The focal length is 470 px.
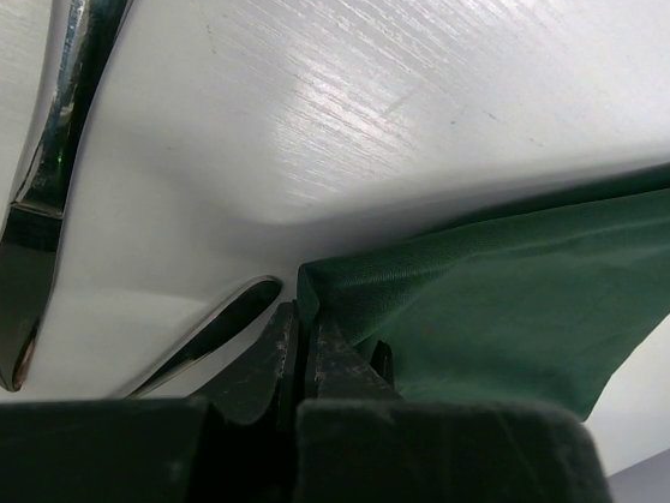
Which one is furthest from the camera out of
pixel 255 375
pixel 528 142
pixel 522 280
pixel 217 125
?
pixel 522 280

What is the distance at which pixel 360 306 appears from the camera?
15.6 cm

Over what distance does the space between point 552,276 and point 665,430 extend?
466mm

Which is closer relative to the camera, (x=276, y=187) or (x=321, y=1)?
(x=321, y=1)

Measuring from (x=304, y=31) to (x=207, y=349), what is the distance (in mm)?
122

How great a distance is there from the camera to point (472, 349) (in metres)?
0.22

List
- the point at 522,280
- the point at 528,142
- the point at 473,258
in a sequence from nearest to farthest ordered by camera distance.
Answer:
the point at 528,142
the point at 473,258
the point at 522,280

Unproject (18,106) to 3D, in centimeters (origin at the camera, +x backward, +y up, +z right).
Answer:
(-9.7, 3.1, -6.7)

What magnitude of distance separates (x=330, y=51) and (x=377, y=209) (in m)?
0.05

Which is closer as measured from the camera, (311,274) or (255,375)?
(255,375)

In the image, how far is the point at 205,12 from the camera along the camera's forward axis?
9.4cm

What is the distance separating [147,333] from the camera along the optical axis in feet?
0.54

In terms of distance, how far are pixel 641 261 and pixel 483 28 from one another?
13.8 cm

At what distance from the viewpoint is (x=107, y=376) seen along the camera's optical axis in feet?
0.58

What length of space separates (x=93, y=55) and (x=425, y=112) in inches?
3.10

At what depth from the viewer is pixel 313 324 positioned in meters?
0.12

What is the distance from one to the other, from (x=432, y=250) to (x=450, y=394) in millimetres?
123

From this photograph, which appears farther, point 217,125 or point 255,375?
point 217,125

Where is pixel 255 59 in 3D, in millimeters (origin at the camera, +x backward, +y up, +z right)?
(-103, 42, -17)

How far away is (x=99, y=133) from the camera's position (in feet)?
0.35

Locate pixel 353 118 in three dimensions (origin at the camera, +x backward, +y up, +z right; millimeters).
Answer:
(-120, 34, 5)

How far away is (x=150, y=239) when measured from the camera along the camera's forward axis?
13.3cm

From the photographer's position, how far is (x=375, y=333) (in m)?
0.18
